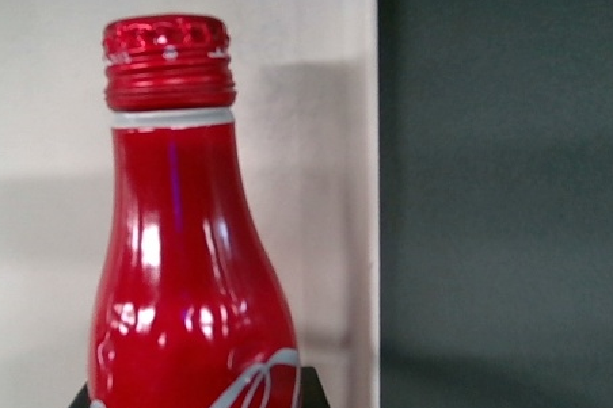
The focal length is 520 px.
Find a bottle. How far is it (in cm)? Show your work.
Pixel: (194, 357)
Opposite edges: (102, 275), (274, 275)
Apparent span = 274 - 102 = 172 px
True span ≈ 3.5 cm
Distance = focal length × true span / apparent span = 520 × 3.5 / 172 = 10.6 cm
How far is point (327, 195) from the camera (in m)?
0.18
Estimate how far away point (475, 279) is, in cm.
17.2
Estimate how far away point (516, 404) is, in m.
0.17
